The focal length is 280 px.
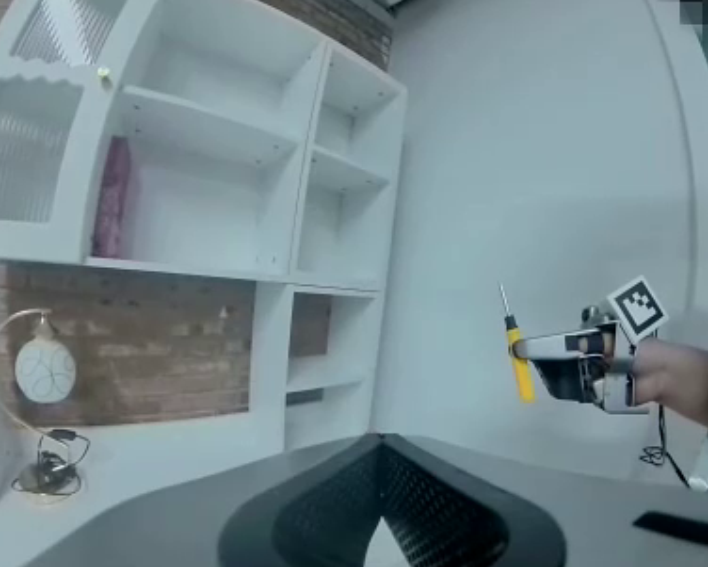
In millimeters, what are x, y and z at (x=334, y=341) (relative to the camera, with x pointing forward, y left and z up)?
(982, 71, -205)

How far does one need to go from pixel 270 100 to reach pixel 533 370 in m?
1.09

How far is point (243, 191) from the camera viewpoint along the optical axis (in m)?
0.80

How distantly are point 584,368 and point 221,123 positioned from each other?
2.561 feet

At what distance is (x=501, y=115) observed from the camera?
0.74 m

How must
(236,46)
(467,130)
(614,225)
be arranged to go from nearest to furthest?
(614,225)
(236,46)
(467,130)

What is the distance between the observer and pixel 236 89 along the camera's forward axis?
2.427 ft

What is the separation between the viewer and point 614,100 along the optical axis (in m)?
0.48

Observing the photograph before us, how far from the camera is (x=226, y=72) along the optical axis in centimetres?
71.4

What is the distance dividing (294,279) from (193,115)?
42.5cm

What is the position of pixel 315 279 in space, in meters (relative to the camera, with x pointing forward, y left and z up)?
(0.692, 0.095, 0.009)

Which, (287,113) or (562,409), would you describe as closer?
(562,409)

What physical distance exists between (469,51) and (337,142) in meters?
0.61

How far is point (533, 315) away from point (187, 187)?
0.98 meters

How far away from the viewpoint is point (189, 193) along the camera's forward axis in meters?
0.71

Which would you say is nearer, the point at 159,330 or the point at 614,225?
the point at 614,225

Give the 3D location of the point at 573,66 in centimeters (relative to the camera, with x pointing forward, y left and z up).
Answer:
(55.7, -60.7, 62.7)

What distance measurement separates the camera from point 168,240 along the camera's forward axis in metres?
0.69

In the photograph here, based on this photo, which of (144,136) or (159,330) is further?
(159,330)

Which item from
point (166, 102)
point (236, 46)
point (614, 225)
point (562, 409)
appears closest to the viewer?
point (166, 102)

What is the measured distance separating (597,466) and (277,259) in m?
0.93

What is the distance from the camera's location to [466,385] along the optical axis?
2.519 ft

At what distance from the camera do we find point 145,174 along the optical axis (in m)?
0.63
